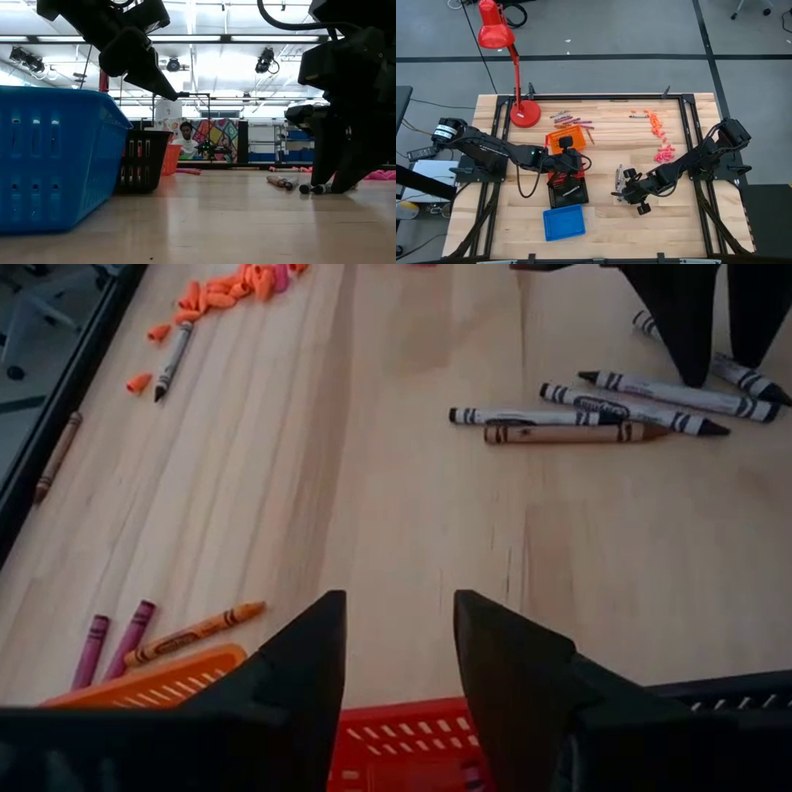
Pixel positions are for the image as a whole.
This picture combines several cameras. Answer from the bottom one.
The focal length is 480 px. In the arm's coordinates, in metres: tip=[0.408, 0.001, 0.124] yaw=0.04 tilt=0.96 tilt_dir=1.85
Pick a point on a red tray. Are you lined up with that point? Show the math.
Red tray: at (405, 741)
Where the gripper would land if lowered straight down: (481, 721)
Gap right in the picture ≈ -0.027 m
Gap up in the picture ≈ -0.011 m
Picture right, in the arm's axes = (cos(yaw), sin(yaw)) = (cos(0.04), sin(0.04)) = (0.999, 0.040)
Picture up, in the arm's axes = (-sin(yaw), cos(yaw)) = (-0.040, 0.999)
Move = gap right · picture right + gap up · picture up = -0.027 · (0.999, 0.040) + (-0.011) · (-0.040, 0.999) = (-0.027, -0.012) m
Goal = tip + move = (0.408, 0.001) + (-0.027, -0.012) = (0.381, -0.011) m
Distance to move = √((-0.027)² + (-0.012)²) = 0.030 m
Lined up (within 0.02 m)? 0.030 ≥ 0.02, so no
